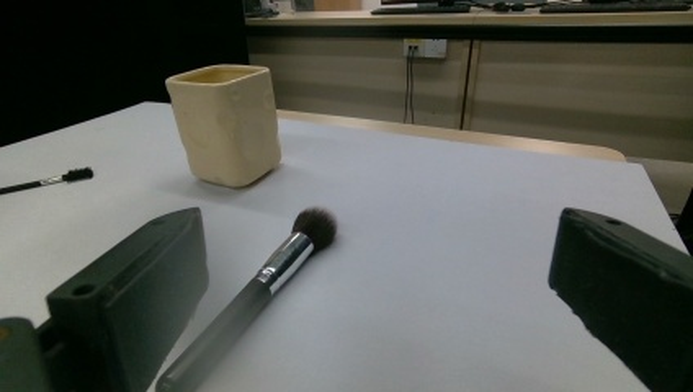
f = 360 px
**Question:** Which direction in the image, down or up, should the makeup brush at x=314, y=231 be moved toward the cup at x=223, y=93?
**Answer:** up

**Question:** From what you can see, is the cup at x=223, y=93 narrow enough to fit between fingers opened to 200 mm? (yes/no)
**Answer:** yes

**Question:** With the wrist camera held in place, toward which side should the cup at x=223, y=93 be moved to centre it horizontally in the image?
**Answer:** right

